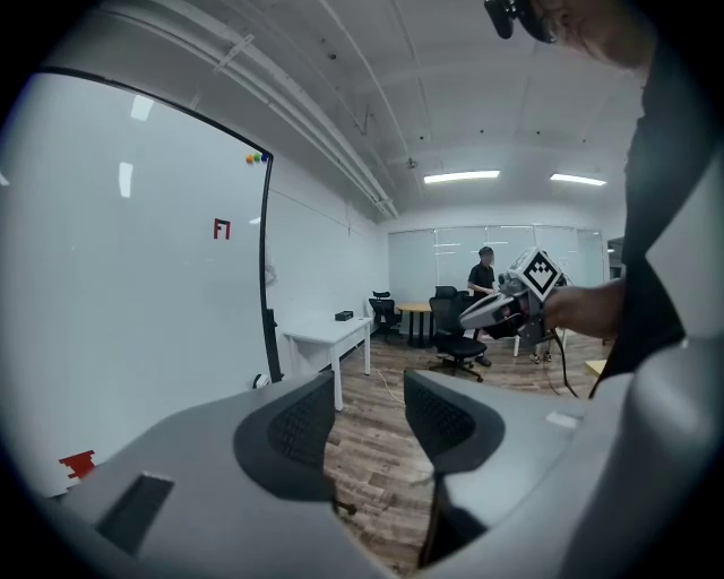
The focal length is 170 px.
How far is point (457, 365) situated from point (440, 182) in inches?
143.50

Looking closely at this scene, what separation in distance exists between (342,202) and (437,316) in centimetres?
235.5

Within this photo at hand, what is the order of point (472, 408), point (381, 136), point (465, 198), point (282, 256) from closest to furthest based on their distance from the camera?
point (472, 408)
point (282, 256)
point (381, 136)
point (465, 198)

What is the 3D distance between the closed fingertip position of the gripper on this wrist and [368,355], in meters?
2.275

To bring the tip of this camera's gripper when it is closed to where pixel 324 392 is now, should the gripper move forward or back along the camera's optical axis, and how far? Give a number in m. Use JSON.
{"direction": "back", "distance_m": 0.028}

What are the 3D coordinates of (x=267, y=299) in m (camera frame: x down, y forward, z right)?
(0.098, 1.508, -0.936)

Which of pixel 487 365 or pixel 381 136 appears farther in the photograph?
pixel 381 136

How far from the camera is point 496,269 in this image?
10.184ft

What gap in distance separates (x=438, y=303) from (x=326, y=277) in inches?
62.68

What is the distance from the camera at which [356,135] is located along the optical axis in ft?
6.888

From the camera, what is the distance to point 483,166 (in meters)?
2.603

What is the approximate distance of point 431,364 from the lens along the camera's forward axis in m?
2.362

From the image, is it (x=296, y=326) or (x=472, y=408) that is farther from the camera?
(x=296, y=326)

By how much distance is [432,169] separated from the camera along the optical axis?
301.8 centimetres

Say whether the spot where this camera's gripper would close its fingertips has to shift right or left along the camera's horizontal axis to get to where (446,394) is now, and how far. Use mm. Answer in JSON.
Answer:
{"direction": "right", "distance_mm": 24}

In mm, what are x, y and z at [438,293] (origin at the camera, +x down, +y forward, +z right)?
(64, 2286, 1026)

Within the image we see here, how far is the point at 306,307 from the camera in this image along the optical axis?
1983mm

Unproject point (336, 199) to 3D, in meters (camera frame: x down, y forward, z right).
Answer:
(-1.459, 2.577, -0.465)

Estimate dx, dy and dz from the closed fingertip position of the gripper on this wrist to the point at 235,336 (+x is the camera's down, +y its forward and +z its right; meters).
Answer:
(0.090, 0.323, -0.396)

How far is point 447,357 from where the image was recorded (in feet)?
7.568

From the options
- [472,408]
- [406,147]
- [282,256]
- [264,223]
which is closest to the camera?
[472,408]

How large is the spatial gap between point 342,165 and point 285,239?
4.188 feet

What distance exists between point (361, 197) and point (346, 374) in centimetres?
337.5

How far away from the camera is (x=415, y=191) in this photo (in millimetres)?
3660

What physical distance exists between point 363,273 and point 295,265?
1762 mm

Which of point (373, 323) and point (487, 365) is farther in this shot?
point (373, 323)

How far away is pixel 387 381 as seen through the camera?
201.6 cm
